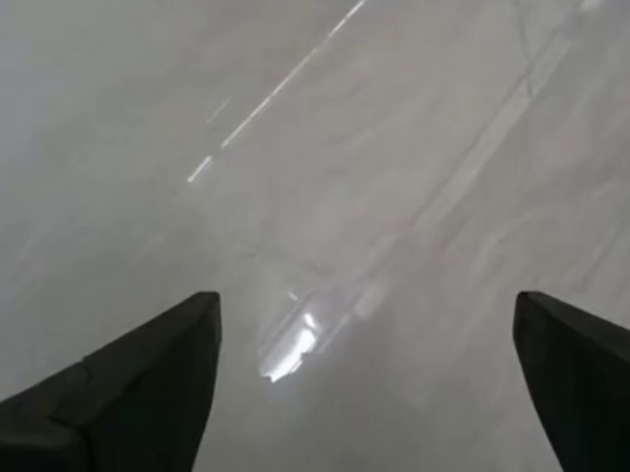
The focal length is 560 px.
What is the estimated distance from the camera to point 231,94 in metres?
0.168

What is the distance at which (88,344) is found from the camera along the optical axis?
14.7cm

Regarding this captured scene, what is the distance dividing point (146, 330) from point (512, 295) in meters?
0.125

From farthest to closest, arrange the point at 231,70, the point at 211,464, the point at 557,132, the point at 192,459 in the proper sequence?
1. the point at 557,132
2. the point at 231,70
3. the point at 211,464
4. the point at 192,459

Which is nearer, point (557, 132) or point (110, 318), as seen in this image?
point (110, 318)

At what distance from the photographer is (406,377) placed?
0.163m

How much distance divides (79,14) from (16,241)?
0.070m

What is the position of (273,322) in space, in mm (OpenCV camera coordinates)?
(-12, 24, 158)

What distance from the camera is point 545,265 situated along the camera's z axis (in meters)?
0.179

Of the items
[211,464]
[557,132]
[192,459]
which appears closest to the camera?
[192,459]

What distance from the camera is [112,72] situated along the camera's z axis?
16.1 cm

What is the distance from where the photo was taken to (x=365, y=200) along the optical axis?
0.558 feet

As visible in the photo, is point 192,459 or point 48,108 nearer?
point 192,459

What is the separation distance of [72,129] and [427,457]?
0.451ft

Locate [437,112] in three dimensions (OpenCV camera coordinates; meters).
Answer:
(0.040, -0.041, 0.181)

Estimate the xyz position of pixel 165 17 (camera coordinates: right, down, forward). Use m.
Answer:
(-0.046, -0.067, 0.168)

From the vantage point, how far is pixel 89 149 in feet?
0.512

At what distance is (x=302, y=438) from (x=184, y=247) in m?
0.062

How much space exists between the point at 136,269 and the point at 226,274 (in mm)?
25

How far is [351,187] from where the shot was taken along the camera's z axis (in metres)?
0.170

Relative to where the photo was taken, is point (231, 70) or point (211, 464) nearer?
point (211, 464)

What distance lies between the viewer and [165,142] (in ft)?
0.527

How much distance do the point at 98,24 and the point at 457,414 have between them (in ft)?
0.515
